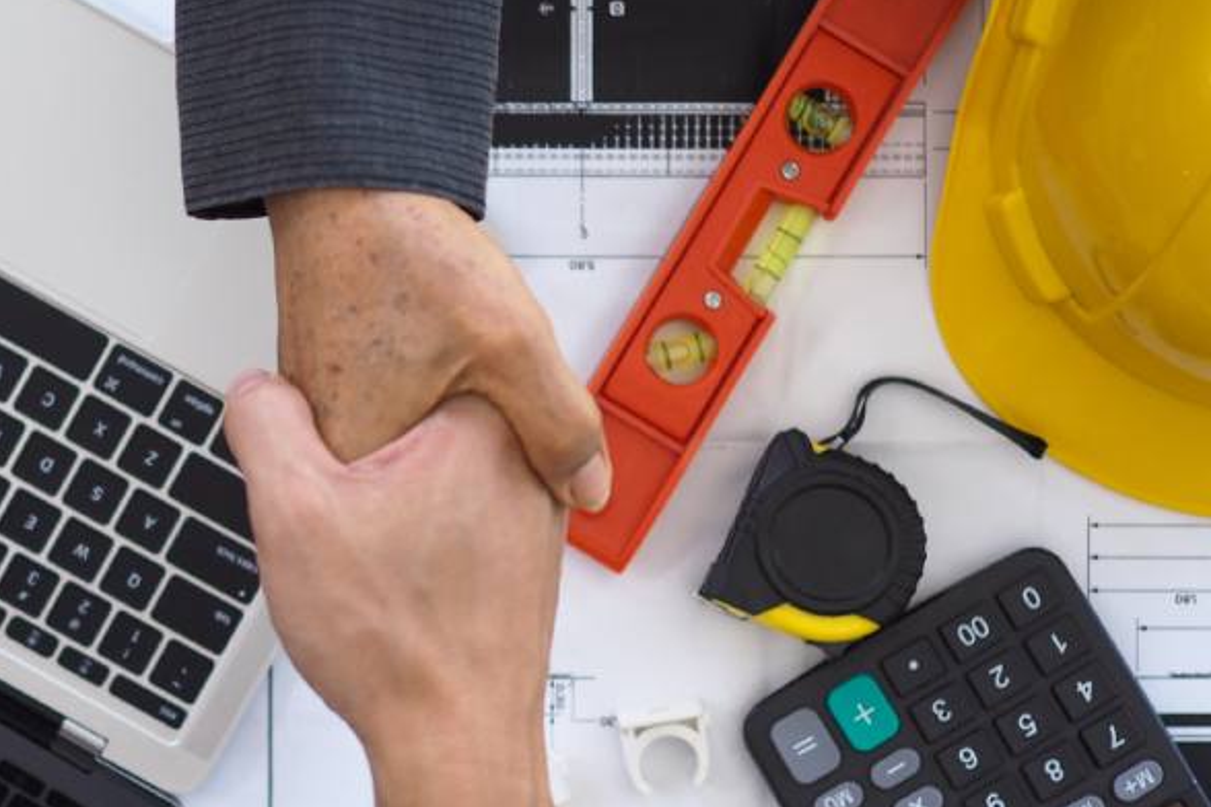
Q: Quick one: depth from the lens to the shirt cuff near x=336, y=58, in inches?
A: About 24.1 inches from the camera.
